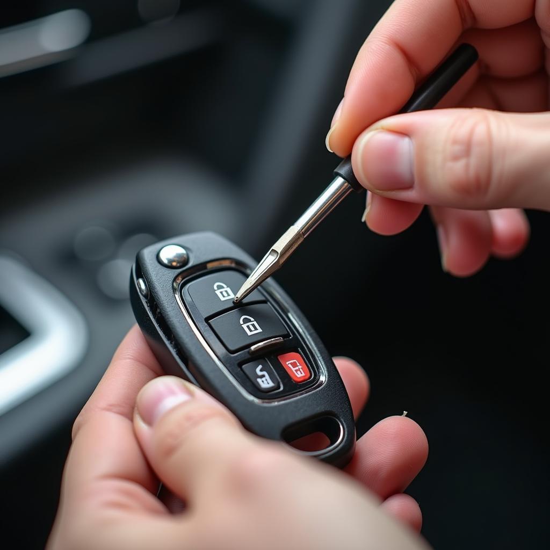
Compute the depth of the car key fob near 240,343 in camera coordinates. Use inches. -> Approximately 10 inches.
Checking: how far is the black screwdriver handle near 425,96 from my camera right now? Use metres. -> Looks like 0.29 metres.
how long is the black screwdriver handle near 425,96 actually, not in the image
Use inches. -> Somewhere around 2 inches.
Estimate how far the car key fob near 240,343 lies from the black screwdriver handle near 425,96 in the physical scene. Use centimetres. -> Around 9 centimetres.
